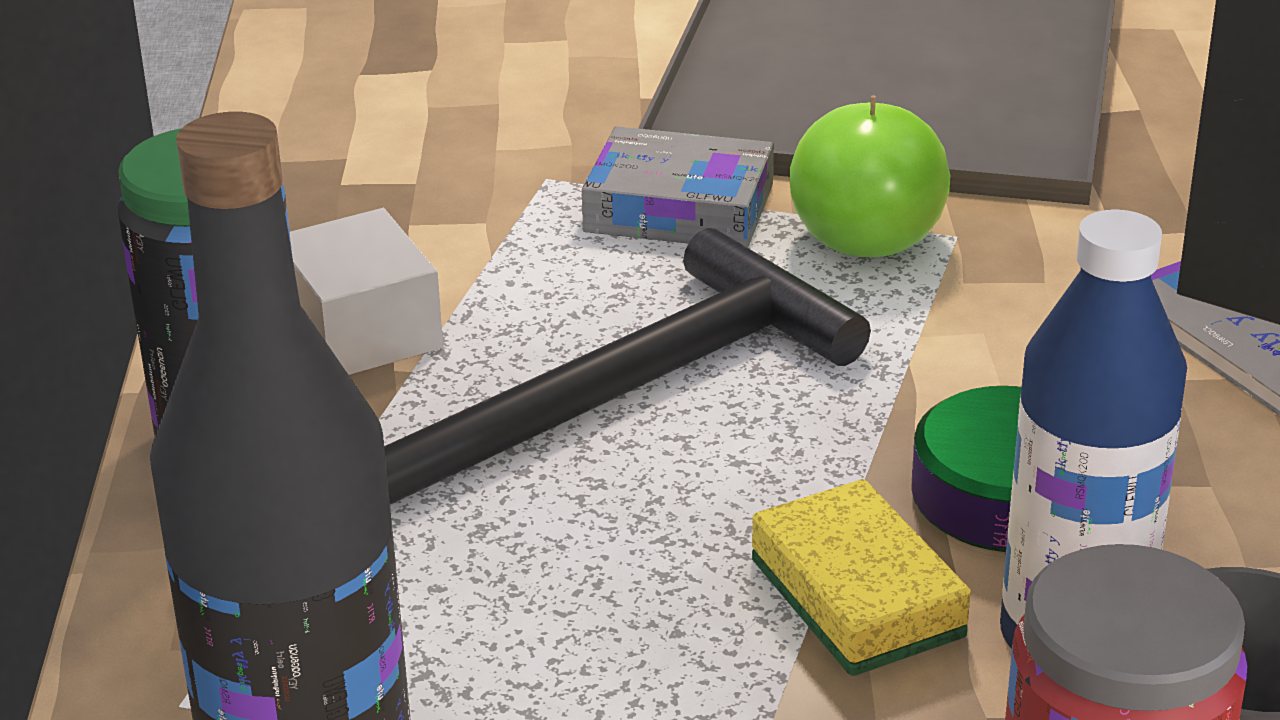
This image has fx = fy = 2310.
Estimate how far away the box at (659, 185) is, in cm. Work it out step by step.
Physical span ≈ 9.6 cm
Edges: (587, 178), (767, 196)
Apparent span = sqrt((767 - 587)^2 + (196 - 178)^2) = 181 px
Distance from the camera = focal length * physical span / apparent span = 2310 * 9.6 / 181 = 122.5 cm
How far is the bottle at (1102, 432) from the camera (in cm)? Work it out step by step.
Physical span ≈ 6.0 cm
Edges: (1018, 424), (1177, 440)
Apparent span = sqrt((1177 - 1018)^2 + (440 - 424)^2) = 160 px
Distance from the camera = focal length * physical span / apparent span = 2310 * 6.0 / 160 = 86.6 cm
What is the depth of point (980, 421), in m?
1.023
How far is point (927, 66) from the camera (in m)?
1.383
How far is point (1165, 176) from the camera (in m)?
1.273
